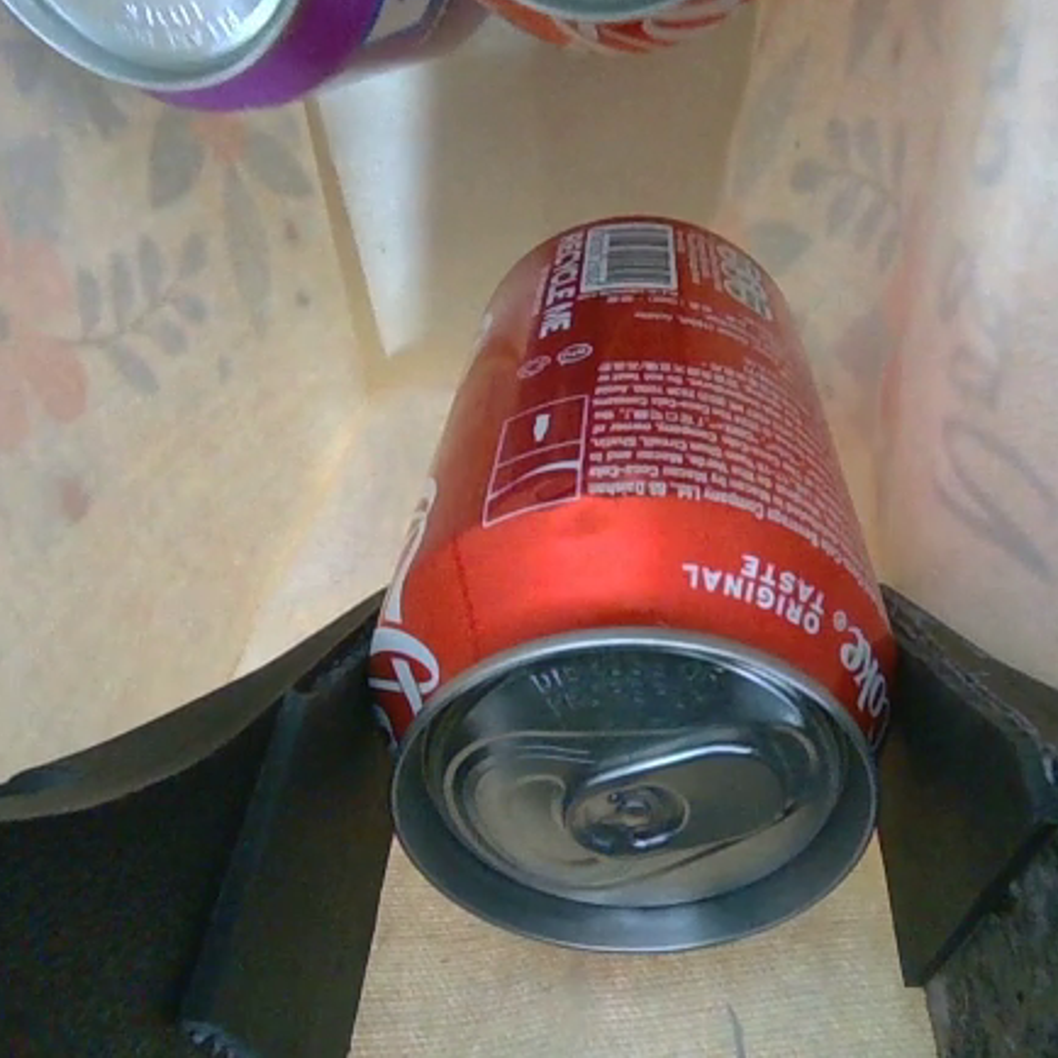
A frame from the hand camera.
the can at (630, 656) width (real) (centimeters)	6
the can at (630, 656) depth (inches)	4
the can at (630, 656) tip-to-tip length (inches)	4
